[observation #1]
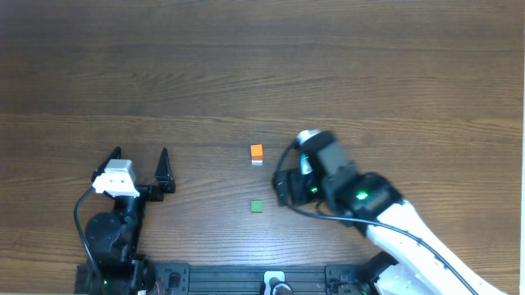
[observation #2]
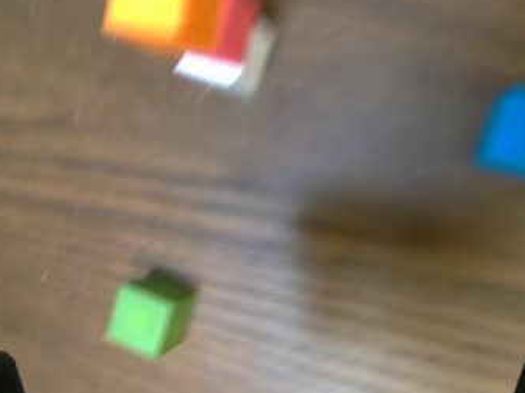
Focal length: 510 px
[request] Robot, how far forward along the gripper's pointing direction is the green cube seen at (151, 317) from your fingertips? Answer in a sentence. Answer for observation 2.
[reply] That'd be 10.2 cm.
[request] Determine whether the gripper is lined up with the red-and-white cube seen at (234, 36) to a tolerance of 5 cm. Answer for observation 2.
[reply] yes
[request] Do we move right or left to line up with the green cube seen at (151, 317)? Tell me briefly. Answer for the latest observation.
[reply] From what I can see, left.
